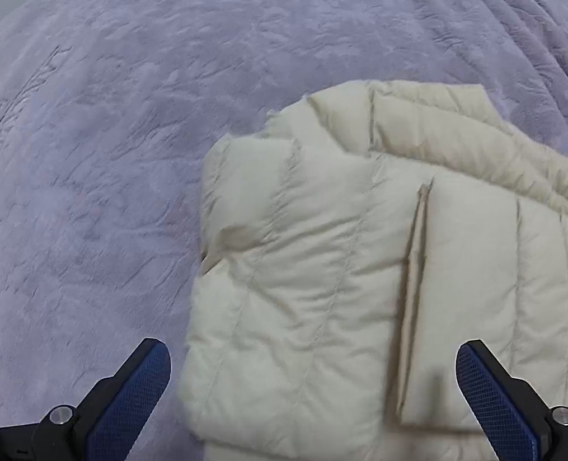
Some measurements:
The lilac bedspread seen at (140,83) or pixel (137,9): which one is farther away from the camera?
pixel (137,9)
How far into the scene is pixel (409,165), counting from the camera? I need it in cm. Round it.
18 cm
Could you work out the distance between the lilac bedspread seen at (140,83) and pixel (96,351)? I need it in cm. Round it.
21 cm
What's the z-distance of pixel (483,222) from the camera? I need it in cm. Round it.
17 cm
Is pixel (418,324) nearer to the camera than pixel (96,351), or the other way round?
pixel (418,324)
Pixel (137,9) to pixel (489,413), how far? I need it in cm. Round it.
44 cm
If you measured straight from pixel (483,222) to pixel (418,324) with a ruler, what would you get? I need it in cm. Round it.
7 cm
